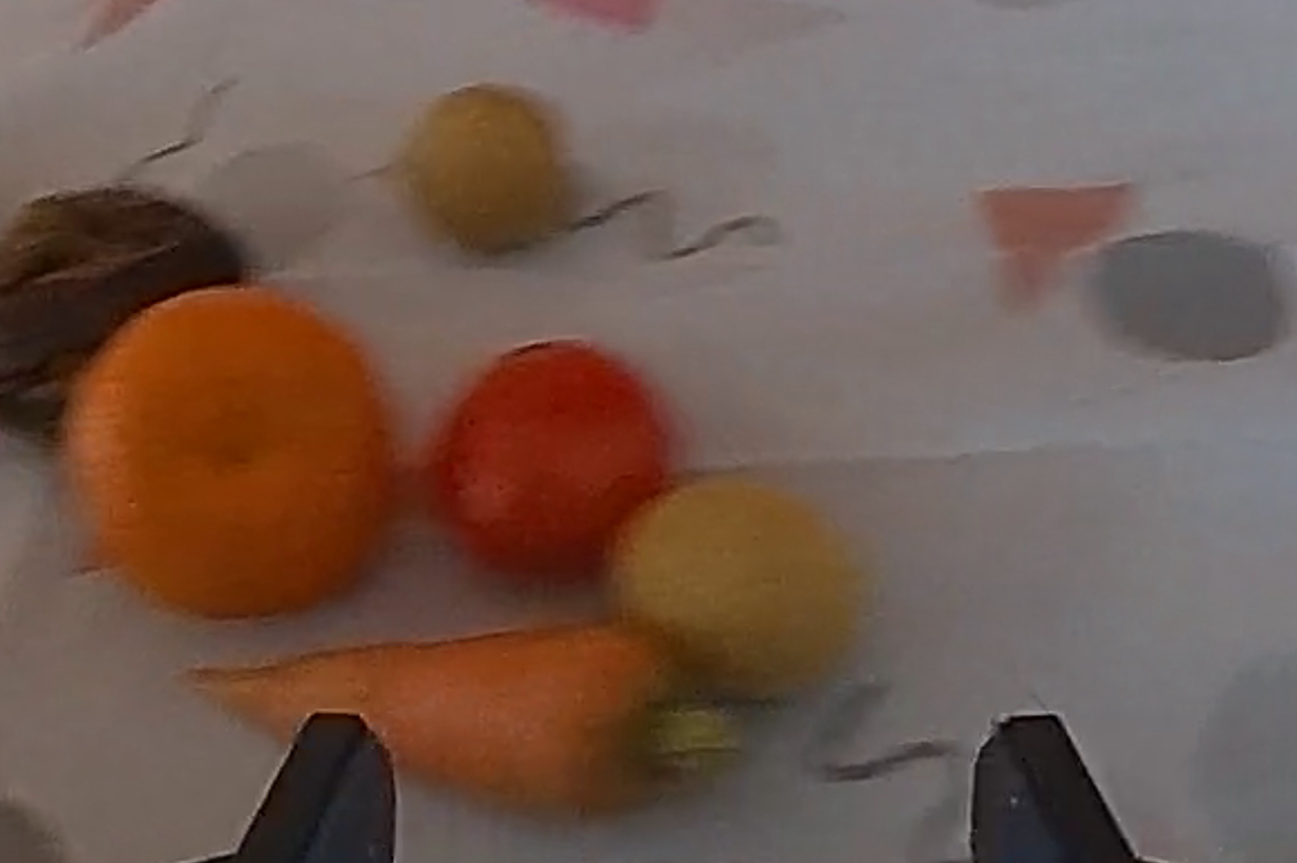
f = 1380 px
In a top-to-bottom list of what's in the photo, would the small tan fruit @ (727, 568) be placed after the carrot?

No.

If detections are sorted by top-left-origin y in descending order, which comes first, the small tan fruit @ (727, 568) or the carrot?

The carrot.

